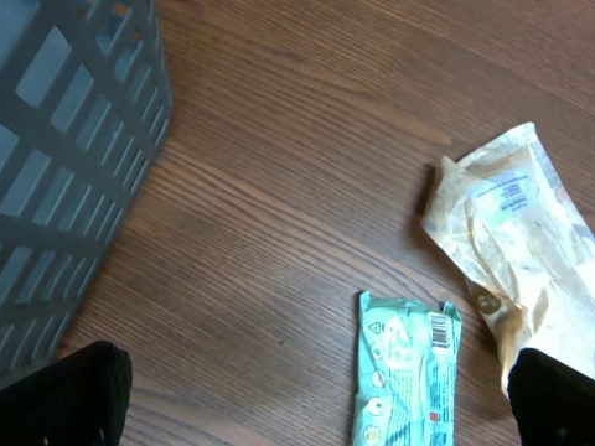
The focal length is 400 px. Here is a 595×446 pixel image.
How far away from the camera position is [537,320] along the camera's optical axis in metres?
0.267

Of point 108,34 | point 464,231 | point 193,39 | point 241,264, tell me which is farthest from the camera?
point 193,39

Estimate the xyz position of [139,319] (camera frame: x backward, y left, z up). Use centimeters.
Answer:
(-30.4, 11.7, -7.2)

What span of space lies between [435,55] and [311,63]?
0.379 ft

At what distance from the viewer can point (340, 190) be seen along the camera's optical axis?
1.091 ft

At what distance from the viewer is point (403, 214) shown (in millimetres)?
332

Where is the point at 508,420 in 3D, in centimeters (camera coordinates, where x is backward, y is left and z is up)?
(-30.7, -16.7, -15.6)

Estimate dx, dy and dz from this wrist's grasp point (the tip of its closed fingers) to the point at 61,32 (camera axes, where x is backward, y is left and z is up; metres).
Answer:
(-0.044, 0.083, 0.099)

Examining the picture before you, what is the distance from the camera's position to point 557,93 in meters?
0.365

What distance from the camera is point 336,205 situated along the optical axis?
0.330 metres

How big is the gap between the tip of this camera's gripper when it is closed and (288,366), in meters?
0.222

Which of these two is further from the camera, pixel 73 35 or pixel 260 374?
pixel 260 374

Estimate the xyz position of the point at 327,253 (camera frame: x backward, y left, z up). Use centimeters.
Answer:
(-32.2, -2.5, -2.4)

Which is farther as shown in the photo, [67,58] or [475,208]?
[475,208]

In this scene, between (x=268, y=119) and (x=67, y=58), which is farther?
(x=268, y=119)

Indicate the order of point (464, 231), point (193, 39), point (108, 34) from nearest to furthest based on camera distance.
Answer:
point (108, 34)
point (464, 231)
point (193, 39)

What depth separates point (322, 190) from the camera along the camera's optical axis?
0.331 metres

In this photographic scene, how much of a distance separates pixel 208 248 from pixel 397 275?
151 mm

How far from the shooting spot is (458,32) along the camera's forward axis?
36.9cm

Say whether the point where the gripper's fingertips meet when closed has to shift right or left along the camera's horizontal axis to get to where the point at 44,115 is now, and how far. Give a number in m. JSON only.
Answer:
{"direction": "left", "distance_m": 0.095}

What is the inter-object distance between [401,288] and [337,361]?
0.076m

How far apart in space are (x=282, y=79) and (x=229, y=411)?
0.883 ft

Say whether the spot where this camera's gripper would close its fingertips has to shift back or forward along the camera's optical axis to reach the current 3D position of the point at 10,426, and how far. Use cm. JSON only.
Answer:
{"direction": "back", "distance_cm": 3.1}

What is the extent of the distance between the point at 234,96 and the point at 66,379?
298mm

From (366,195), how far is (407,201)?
0.035 m

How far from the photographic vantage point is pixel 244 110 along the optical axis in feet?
1.115

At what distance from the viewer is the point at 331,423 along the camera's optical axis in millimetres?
299
